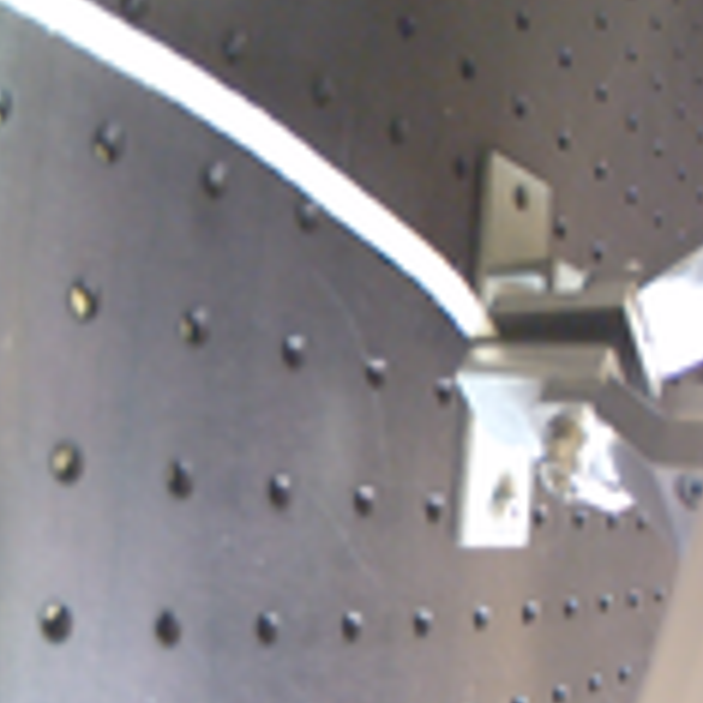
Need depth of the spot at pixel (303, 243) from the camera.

That's 14.7 cm.

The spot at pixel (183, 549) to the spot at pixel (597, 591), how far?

Best guess: 16.2 cm.

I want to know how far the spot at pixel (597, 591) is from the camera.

22.0 cm from the camera.

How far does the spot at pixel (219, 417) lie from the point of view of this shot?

Estimated at 13.4 cm.

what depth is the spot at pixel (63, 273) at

It's about 11.4 cm away.

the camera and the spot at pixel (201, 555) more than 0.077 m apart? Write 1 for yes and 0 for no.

1

